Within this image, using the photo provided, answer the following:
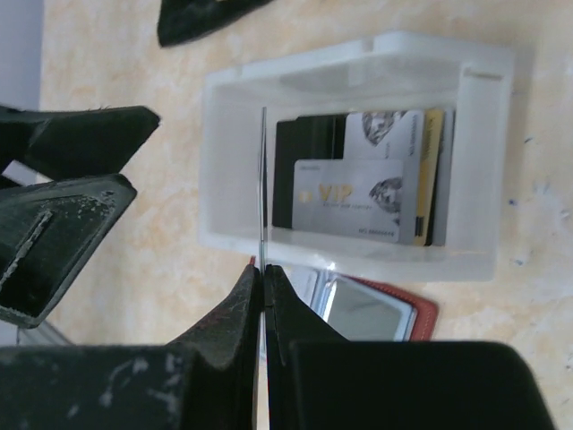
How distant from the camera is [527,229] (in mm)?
220

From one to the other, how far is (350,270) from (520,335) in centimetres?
11.1

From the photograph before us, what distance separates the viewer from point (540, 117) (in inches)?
8.48

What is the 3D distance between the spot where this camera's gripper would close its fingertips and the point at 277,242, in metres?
0.087

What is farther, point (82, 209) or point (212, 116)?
point (212, 116)

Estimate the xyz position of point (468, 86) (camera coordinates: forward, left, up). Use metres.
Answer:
(0.197, -0.092, 0.065)

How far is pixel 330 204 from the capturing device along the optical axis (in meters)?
0.281

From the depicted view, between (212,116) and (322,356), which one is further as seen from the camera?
(212,116)

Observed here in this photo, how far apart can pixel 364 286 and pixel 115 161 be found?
18.3 centimetres

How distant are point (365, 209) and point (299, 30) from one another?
0.519ft

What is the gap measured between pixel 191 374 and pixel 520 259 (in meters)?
0.236

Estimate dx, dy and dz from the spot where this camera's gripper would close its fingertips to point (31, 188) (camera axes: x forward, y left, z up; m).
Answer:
(0.004, 0.095, 0.032)

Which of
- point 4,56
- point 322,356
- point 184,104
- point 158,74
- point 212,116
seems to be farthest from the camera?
point 4,56

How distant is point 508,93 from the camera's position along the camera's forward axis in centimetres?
20.5

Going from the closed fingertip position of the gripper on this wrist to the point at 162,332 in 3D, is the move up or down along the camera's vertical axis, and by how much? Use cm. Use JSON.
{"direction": "down", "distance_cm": 11.2}

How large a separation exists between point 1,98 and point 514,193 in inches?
29.00

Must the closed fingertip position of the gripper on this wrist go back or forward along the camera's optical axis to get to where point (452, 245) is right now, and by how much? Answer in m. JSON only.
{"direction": "forward", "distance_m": 0.055}

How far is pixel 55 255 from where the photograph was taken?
169 millimetres

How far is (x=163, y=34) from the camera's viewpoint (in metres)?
0.403

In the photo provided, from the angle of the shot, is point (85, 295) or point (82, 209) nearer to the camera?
point (82, 209)

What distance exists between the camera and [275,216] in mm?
313

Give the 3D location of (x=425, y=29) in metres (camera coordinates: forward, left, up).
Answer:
(0.251, -0.090, 0.120)

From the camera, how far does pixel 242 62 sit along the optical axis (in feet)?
1.149

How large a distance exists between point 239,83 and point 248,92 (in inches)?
0.85

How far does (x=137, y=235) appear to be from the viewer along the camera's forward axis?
46.0 centimetres

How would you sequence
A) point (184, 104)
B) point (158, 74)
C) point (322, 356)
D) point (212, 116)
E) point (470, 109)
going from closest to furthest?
point (322, 356)
point (470, 109)
point (212, 116)
point (184, 104)
point (158, 74)

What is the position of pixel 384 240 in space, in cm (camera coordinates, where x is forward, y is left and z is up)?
(25.7, -6.5, -1.7)
